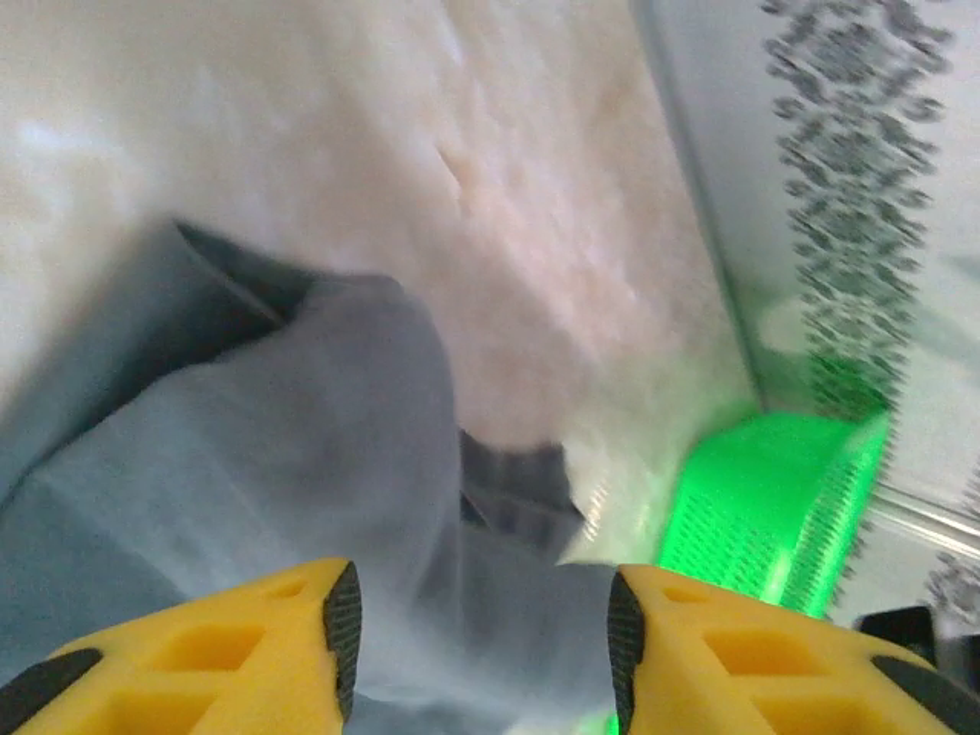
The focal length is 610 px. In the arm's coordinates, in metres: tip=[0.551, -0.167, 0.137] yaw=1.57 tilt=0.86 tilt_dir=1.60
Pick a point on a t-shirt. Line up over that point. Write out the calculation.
T-shirt: at (307, 444)
Spot straight below the gripper: (203, 406)
Offset right in the image ~ 0.023 m
Offset up in the image ~ -0.019 m
Image right, in the arm's axes = (cos(yaw), sin(yaw)) = (cos(1.57), sin(1.57)) = (0.001, 1.000)
Image up, in the arm's axes = (-sin(yaw), cos(yaw)) = (-1.000, 0.001)
Move = offset right * image right + offset up * image up = 0.023 * (0.001, 1.000) + (-0.019) * (-1.000, 0.001) = (0.019, 0.023) m
Goal = tip + move = (0.551, -0.167) + (0.019, 0.023) = (0.570, -0.144) m
Distance to move = sqrt(0.019**2 + 0.023**2) = 0.030 m
Lined up to begin with (within 0.02 m)? 0.030 >= 0.02, so no
